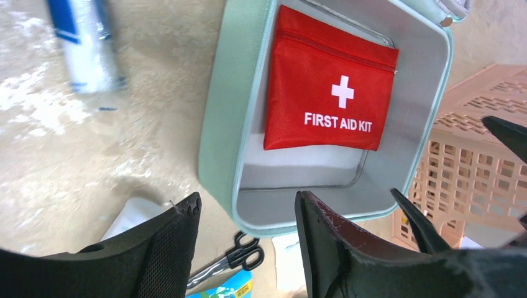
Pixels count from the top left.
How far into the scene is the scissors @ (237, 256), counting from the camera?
around 13 inches
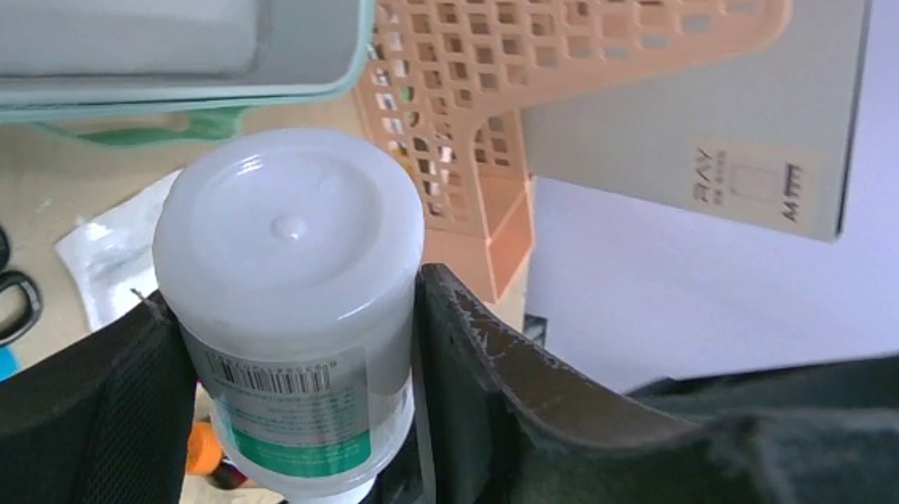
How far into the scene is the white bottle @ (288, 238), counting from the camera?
around 4 inches
